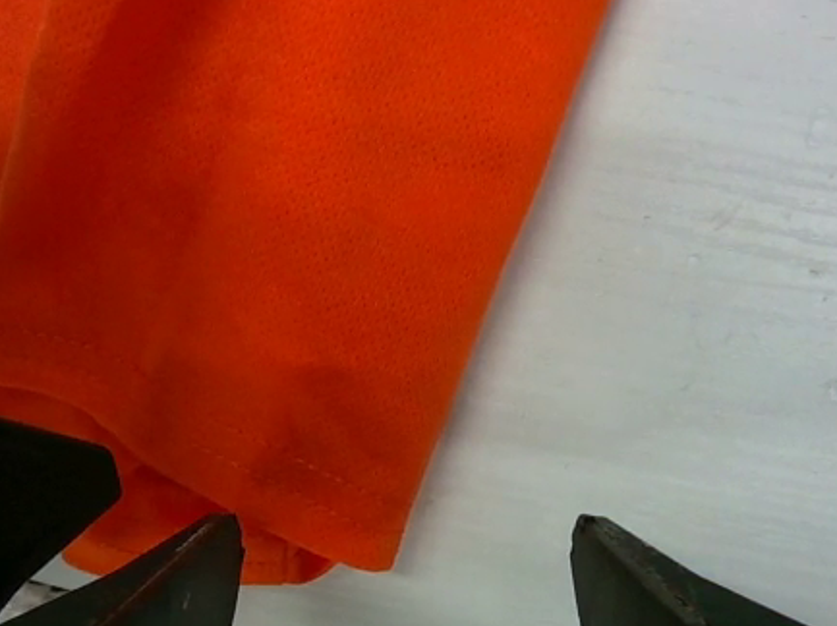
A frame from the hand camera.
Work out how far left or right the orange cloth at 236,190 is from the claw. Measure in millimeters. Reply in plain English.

The lateral offset of the orange cloth at 236,190 from the gripper fingertips is 33 millimeters to the left.

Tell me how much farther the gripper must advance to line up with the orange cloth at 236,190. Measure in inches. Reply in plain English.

For the fingertips to be even with the orange cloth at 236,190, the arm must advance 1.9 inches.

